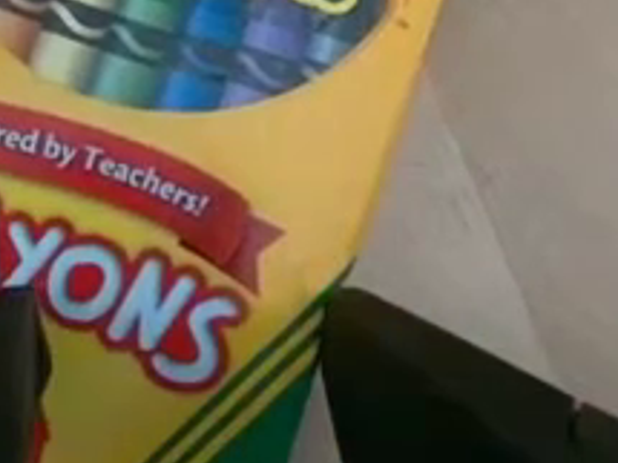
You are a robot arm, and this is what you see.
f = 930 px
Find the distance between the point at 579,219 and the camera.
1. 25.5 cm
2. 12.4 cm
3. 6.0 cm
2
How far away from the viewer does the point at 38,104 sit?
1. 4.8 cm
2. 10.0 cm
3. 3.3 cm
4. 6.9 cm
2
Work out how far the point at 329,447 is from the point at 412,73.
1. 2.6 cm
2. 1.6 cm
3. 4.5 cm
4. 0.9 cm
3
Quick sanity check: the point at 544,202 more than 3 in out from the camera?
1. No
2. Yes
2
